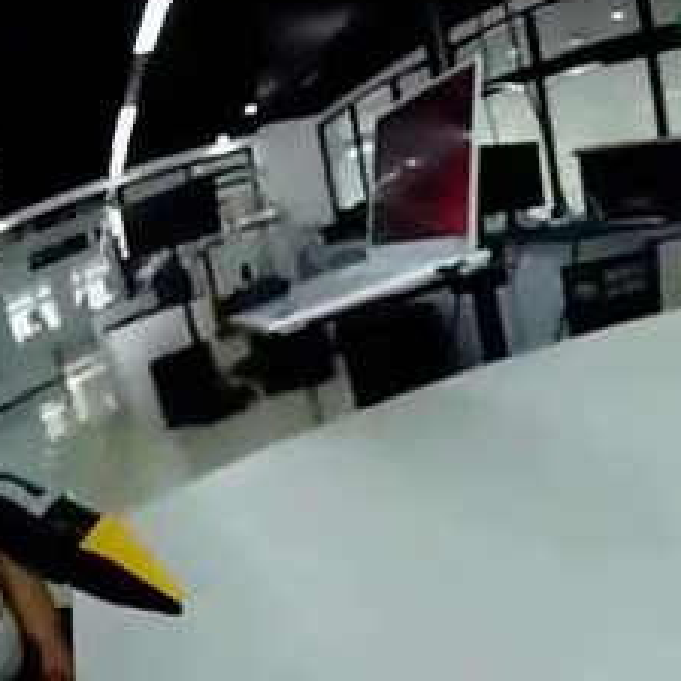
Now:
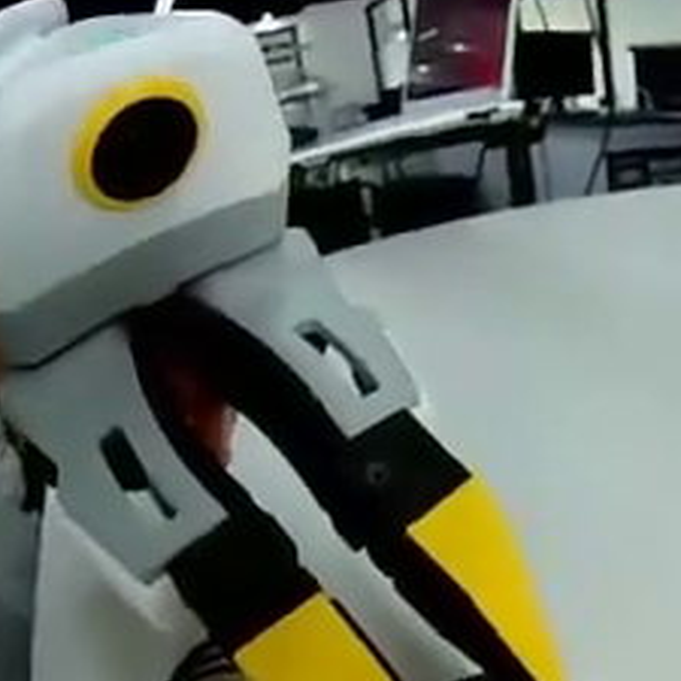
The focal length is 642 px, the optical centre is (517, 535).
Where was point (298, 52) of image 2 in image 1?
[254, 175]
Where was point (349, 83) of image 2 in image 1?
[305, 204]
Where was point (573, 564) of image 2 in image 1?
out of view
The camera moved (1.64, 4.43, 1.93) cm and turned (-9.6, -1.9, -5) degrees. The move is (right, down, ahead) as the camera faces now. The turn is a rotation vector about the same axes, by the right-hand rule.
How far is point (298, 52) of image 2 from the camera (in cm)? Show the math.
Match in image 1: (254, 175)
Lens distortion: too large to triangulate
Estimated depth ≈ 401.4 cm
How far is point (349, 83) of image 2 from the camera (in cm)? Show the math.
Match in image 1: (305, 204)
Lens distortion: too large to triangulate
Estimated depth ≈ 434.3 cm
